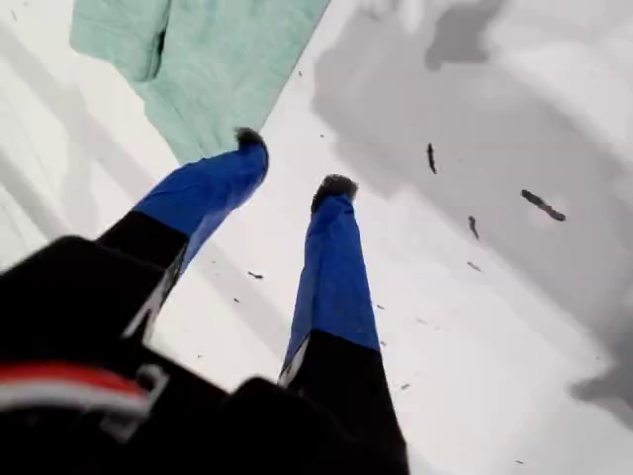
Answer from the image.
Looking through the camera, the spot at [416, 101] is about twenty-one centimetres away.
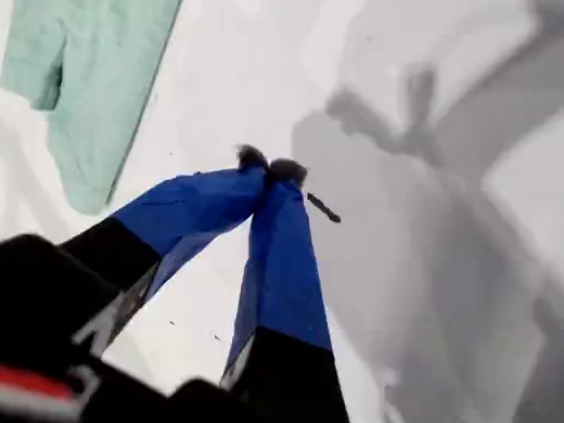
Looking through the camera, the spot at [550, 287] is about sixteen centimetres away.
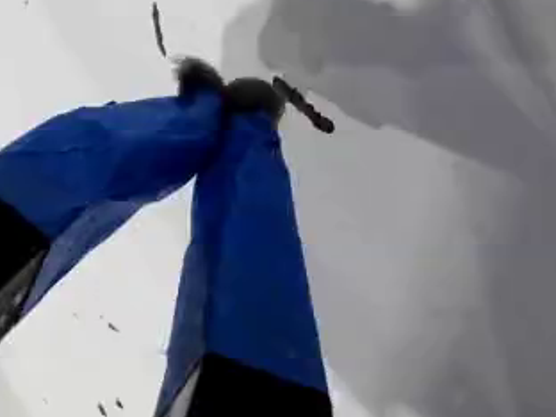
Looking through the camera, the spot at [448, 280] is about eighteen centimetres away.
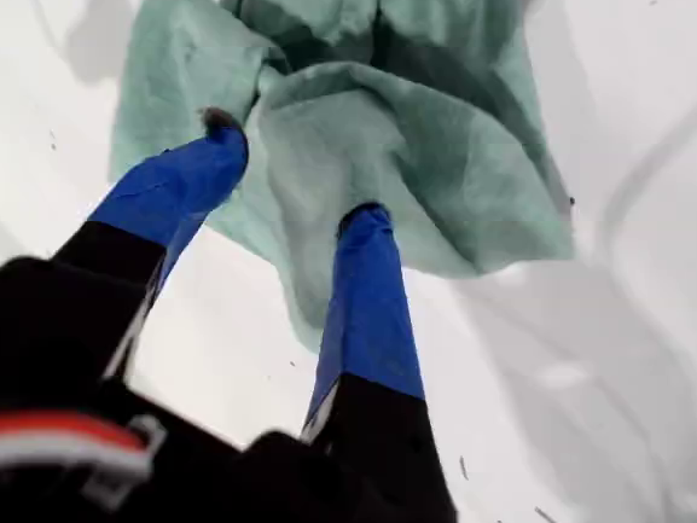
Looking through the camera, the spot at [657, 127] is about twenty-three centimetres away.
